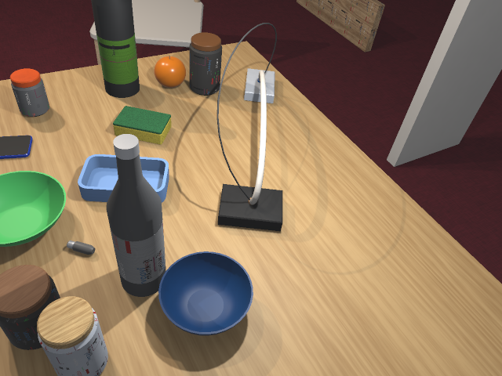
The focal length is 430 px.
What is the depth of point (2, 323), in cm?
57.6
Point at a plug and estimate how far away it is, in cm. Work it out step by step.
Location: (81, 247)
Opposite edges: (67, 243), (94, 251)
Apparent span = sqrt((94 - 67)^2 + (251 - 243)^2) = 28 px
Actual span ≈ 5.0 cm
Distance from the camera = focal length * actual span / apparent span = 430 * 5.0 / 28 = 76.8 cm
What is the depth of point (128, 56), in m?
1.036
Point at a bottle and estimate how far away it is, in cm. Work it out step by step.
Location: (136, 222)
Opposite edges: (108, 217), (161, 212)
Apparent span = sqrt((161 - 108)^2 + (217 - 212)^2) = 53 px
Actual span ≈ 7.1 cm
Distance from the camera = focal length * actual span / apparent span = 430 * 7.1 / 53 = 57.6 cm
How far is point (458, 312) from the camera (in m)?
0.755
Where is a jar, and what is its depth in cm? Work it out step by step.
Location: (205, 63)
Opposite edges: (205, 33), (205, 95)
Apparent span = 95 - 33 = 62 px
Actual span ≈ 15.4 cm
Distance from the camera = focal length * actual span / apparent span = 430 * 15.4 / 62 = 106.8 cm
